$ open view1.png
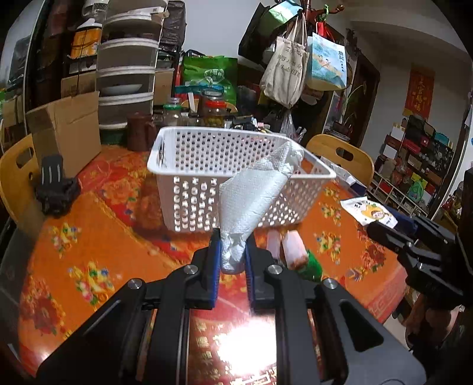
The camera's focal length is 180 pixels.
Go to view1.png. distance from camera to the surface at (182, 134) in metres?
0.38 m
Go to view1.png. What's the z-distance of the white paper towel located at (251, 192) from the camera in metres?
0.11 m
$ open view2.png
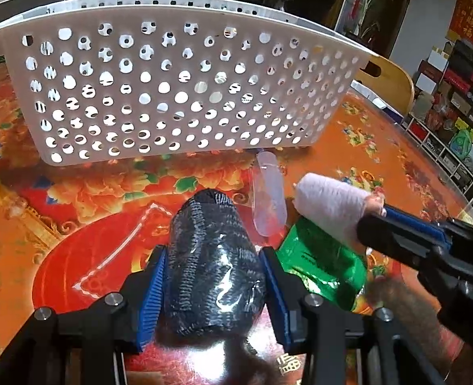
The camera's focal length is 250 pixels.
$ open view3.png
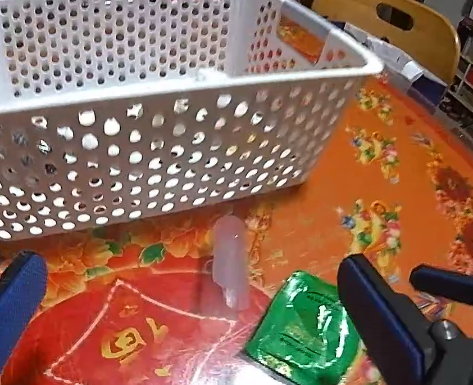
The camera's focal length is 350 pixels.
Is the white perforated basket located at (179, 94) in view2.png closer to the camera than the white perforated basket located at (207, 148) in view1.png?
Yep
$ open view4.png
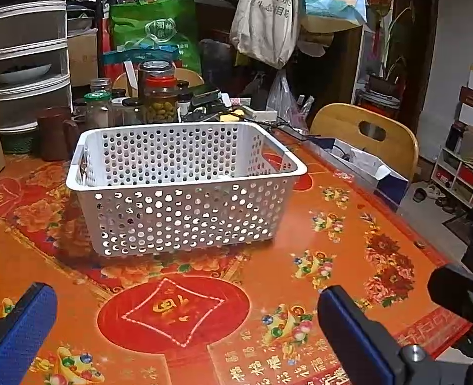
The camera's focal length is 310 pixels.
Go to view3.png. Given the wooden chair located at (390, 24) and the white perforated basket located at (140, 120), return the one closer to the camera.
The white perforated basket
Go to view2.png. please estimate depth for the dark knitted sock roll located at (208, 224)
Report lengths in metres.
0.11 m
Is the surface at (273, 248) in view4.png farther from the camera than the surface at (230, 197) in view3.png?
Yep
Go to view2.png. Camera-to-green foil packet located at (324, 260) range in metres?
0.16 m
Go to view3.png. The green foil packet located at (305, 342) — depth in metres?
0.20 m
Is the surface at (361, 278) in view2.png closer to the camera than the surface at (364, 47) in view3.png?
Yep
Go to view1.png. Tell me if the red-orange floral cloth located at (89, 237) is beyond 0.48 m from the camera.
Nope
